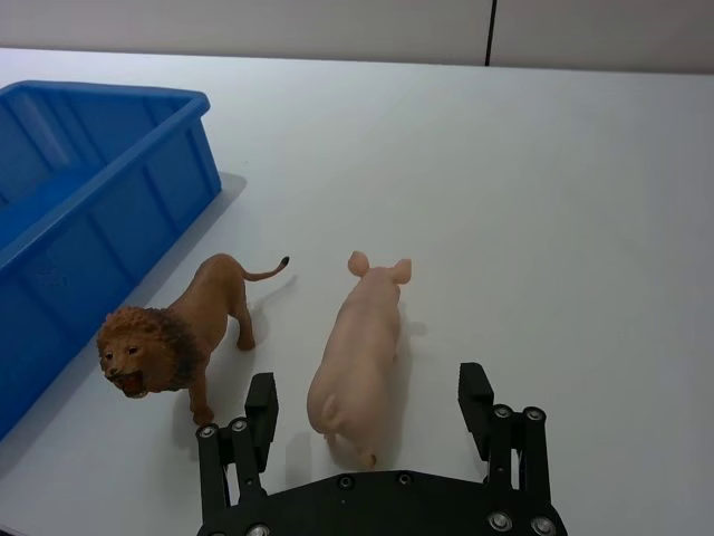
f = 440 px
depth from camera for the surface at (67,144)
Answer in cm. The depth is 36.6 centimeters.
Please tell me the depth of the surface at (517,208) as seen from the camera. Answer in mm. I'd say 297 millimeters.
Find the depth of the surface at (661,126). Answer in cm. Close to 34.6 centimeters.
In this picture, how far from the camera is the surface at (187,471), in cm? Its depth is about 19.2 centimeters.
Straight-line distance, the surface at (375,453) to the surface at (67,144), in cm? roughly 35.7 centimeters
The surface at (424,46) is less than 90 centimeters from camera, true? Yep.
